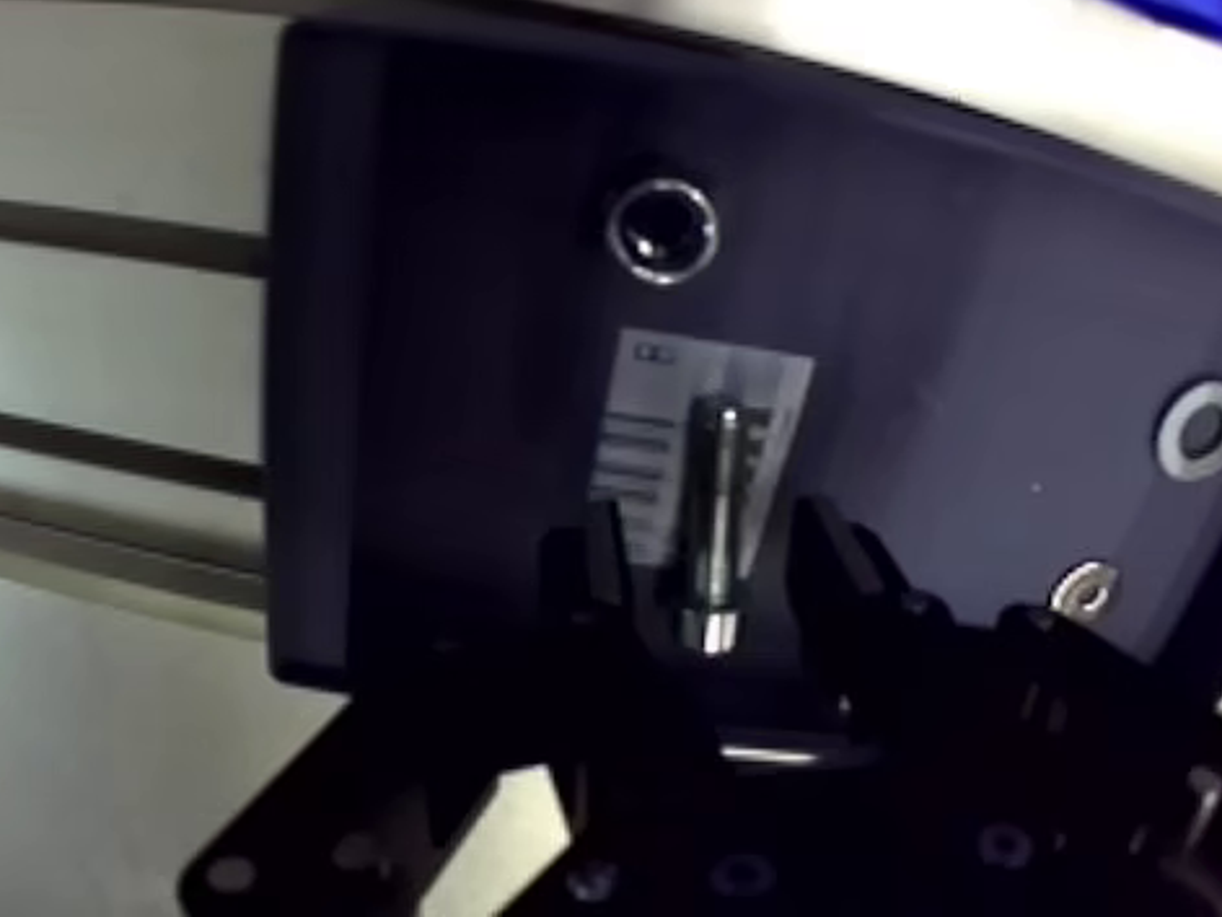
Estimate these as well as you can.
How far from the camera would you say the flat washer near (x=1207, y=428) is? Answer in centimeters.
Approximately 17.5 cm.
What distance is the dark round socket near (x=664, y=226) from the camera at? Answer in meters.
Somewhere near 0.157 m.
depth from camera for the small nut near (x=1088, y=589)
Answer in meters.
Maybe 0.198 m.
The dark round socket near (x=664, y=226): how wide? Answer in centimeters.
I'd say 1.8 cm.
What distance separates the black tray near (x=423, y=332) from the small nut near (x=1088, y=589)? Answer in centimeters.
About 15.6 cm, straight-line.
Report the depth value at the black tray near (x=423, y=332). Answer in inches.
Maybe 7.0 in.
